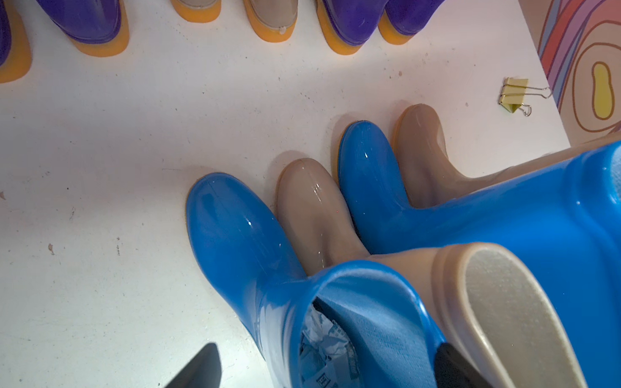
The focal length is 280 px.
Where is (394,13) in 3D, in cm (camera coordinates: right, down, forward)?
(12.0, -23.7, 39.8)

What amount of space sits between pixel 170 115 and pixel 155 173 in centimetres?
6.5

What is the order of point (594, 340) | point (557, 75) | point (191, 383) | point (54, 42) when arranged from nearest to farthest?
point (191, 383)
point (594, 340)
point (54, 42)
point (557, 75)

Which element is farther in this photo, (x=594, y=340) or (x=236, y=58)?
(x=236, y=58)

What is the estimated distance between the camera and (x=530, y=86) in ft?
1.636

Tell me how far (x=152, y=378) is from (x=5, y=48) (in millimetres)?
323

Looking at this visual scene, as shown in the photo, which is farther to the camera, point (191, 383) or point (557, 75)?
point (557, 75)

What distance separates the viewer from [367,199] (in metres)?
0.328

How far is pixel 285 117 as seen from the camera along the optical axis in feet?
1.226

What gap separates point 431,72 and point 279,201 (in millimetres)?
320

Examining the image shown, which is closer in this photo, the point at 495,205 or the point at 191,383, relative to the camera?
the point at 191,383

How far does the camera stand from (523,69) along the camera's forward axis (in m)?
0.503

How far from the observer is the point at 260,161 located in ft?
1.170

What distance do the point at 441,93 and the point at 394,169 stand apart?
18.9 cm

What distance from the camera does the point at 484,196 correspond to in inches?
7.27

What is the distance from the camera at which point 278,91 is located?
37.6 cm

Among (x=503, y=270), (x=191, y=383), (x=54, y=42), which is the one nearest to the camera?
(x=191, y=383)

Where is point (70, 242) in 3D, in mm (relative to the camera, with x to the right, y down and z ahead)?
(-238, 46, 296)

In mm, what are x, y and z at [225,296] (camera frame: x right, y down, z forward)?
(-84, 96, 289)

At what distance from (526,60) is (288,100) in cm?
46.2

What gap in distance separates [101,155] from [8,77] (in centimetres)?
10.3

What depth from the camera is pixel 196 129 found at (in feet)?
1.125

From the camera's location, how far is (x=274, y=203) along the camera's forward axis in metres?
0.353
